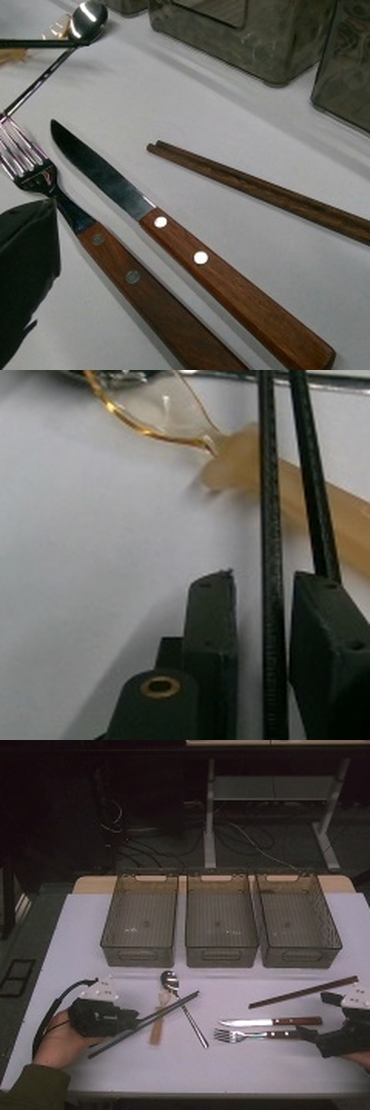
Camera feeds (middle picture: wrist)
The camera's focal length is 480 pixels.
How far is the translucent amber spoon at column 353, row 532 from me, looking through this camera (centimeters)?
12.2 cm from the camera.
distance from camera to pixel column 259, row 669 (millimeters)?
Estimated at 99 mm.
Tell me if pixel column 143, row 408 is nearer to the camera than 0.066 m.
No
